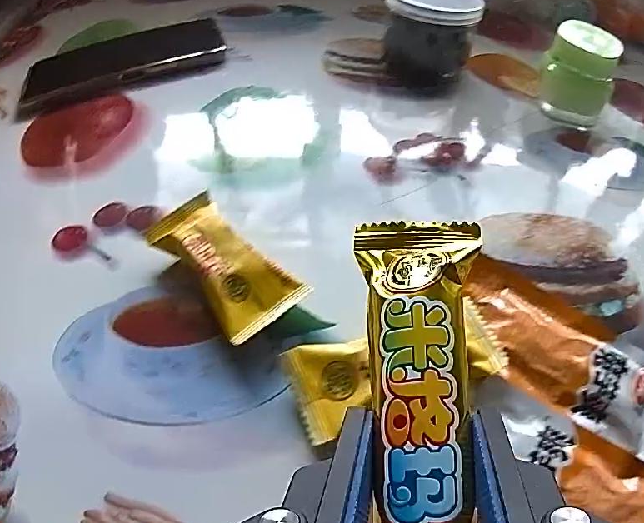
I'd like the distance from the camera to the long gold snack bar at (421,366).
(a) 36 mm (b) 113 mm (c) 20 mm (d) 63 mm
(b)
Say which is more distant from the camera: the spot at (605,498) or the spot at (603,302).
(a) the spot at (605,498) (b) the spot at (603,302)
(b)
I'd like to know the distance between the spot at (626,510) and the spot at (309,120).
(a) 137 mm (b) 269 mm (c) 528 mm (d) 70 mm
(b)
